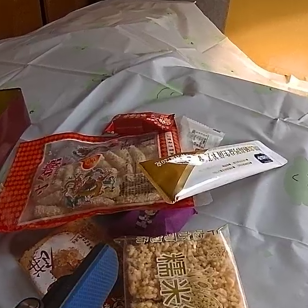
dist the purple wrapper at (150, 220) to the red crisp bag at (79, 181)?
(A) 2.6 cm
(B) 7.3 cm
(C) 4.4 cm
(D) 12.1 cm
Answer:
(B)
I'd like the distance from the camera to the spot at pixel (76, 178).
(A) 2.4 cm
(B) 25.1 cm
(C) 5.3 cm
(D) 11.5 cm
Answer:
(B)
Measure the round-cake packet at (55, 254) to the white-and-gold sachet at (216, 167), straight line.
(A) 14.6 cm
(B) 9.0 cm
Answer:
(A)
